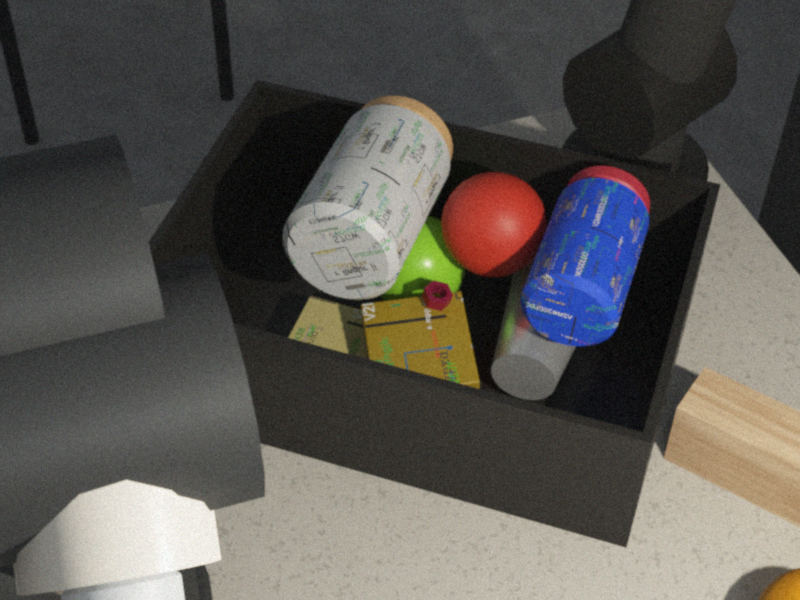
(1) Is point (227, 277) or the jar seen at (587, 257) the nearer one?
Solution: jar seen at (587, 257)
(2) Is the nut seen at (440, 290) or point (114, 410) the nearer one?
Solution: point (114, 410)
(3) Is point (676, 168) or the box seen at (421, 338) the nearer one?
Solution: box seen at (421, 338)
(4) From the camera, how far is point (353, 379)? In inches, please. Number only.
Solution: 36.5
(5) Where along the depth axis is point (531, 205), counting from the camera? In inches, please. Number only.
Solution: 40.0
